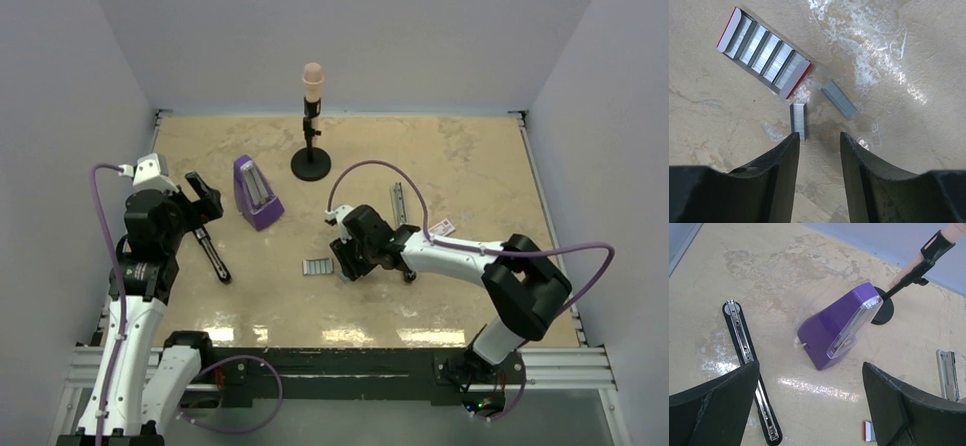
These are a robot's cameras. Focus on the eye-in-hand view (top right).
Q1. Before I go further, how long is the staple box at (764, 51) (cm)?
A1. 7.2cm

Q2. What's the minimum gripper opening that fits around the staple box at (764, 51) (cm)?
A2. 4.0cm

